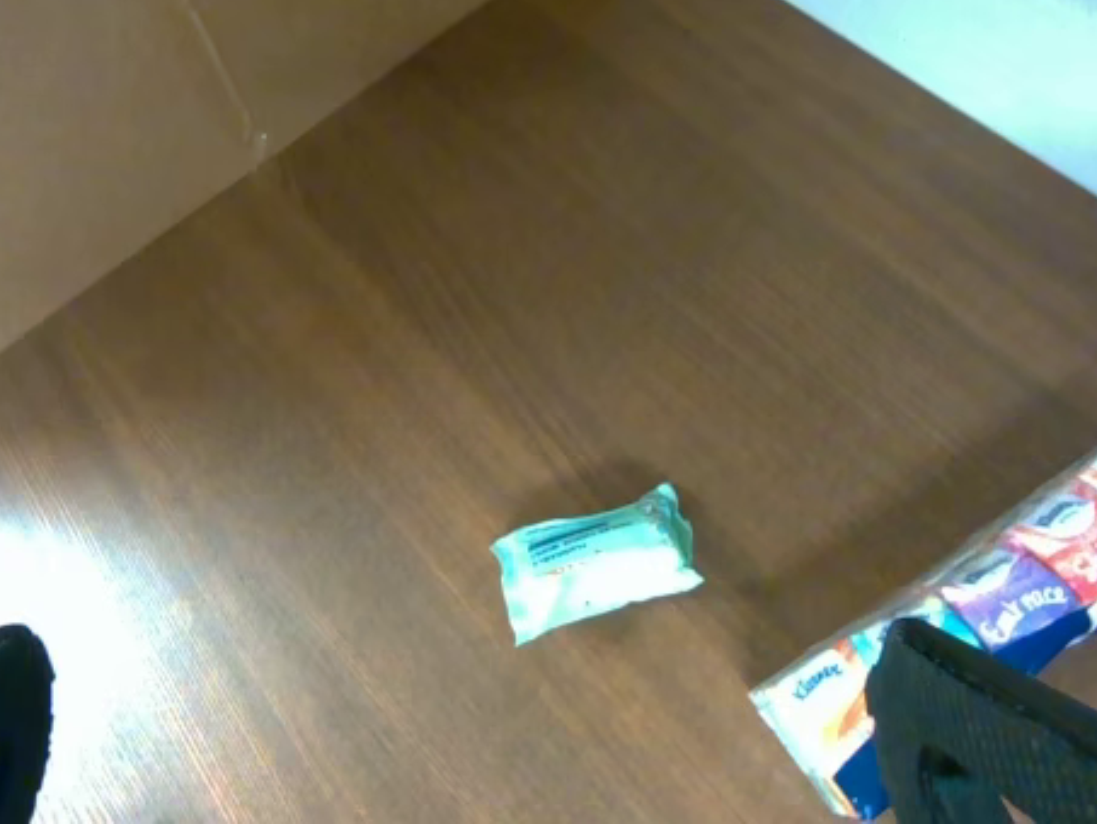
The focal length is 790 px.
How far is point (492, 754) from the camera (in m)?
0.46
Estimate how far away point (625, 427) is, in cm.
52.5
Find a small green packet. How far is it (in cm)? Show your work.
Location: (589, 565)
Edge pixels: (505, 591), (692, 531)
Apparent size = sqrt((692 - 505)**2 + (591 - 531)**2) = 196 px
Physical size ~ 11.5 cm
Depth = focal length * physical size / apparent size = 790 * 11.5 / 196 = 46.4 cm
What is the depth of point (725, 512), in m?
0.50
